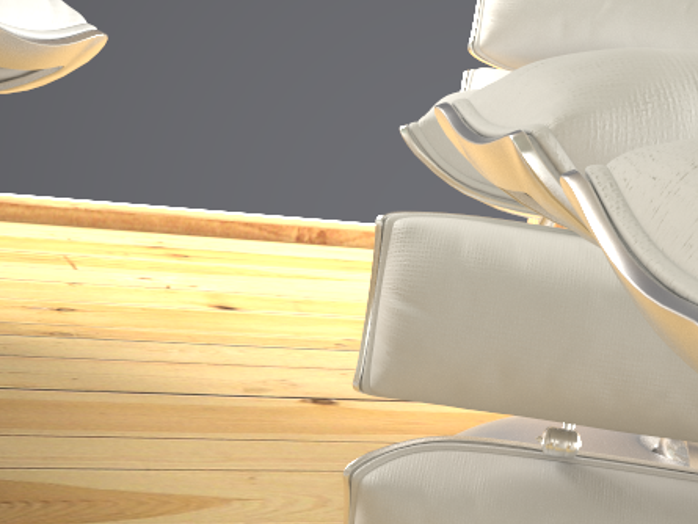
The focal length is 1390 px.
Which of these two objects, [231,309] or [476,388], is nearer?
[476,388]

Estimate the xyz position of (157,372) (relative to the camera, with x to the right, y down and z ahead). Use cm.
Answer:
(-21, 12, 161)

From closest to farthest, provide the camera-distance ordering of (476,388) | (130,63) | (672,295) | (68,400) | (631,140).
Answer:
(672,295) → (631,140) → (476,388) → (68,400) → (130,63)

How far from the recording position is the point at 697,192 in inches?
13.2

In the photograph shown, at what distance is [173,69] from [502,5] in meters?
1.12

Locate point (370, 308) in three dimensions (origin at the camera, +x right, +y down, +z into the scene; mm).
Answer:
(15, 31, 936)

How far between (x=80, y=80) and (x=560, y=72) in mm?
2057

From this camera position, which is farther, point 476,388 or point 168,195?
point 168,195

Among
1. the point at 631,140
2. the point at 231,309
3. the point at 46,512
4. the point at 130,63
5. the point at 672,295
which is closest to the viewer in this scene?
the point at 672,295

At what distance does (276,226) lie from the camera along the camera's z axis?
2570 mm

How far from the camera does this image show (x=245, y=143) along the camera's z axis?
2.55 metres

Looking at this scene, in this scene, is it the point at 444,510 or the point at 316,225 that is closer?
the point at 444,510

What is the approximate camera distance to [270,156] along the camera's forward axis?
101 inches

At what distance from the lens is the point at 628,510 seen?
0.93 metres

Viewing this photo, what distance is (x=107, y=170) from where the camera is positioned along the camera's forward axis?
2489mm

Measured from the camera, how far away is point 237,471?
4.28 feet

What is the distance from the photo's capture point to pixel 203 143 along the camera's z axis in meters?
2.53

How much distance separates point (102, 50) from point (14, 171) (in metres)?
0.25

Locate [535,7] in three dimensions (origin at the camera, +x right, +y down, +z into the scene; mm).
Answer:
(197, -270, 1454)

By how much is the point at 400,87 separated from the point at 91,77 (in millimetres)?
556

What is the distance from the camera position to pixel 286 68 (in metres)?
2.54

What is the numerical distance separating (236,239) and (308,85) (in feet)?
1.01

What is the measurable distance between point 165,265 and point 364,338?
4.32 feet
